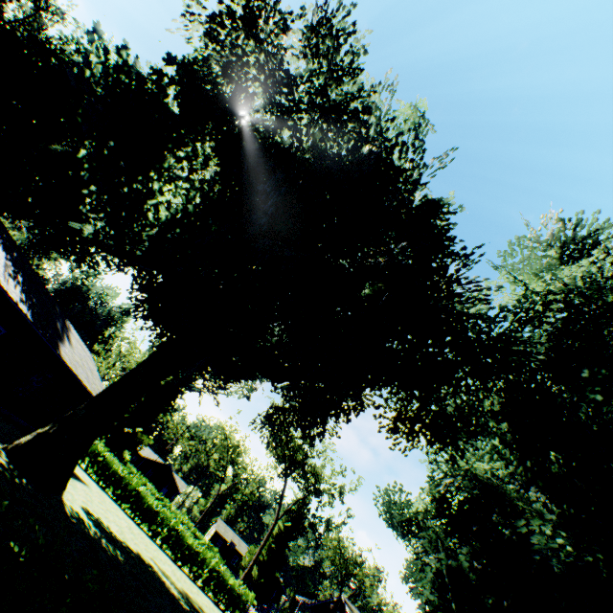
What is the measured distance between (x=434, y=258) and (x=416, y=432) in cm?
1028

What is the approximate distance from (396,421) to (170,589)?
570 inches

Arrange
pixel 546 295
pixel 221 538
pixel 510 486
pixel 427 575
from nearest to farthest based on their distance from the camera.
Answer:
pixel 546 295, pixel 427 575, pixel 510 486, pixel 221 538

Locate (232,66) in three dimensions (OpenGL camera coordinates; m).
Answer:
(-3.36, 10.87, -13.88)

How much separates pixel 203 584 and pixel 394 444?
19019 mm

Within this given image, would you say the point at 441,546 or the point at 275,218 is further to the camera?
the point at 441,546

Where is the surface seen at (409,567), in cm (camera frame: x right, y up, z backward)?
(1045, -2648, -3109)

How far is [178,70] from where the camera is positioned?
11.6m

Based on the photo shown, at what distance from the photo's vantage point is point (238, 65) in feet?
43.1

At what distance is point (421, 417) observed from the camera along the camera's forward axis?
16.9 meters

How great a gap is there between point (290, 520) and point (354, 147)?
54496 mm

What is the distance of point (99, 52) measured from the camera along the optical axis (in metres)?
10.0

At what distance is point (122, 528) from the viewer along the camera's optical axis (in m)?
17.8

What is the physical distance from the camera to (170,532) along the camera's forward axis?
2448cm

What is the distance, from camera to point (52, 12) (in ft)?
75.7

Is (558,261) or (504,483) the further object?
(504,483)

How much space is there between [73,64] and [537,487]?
50.6 metres

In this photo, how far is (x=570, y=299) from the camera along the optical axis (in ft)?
53.0

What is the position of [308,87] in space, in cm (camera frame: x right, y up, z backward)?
(14, 1240, -1736)

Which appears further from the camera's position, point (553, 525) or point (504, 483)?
point (504, 483)

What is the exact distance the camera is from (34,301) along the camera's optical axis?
52.1 ft

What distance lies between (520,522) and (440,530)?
29.1 ft

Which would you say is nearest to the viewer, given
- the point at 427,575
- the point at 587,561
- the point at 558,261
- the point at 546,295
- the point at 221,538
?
the point at 587,561
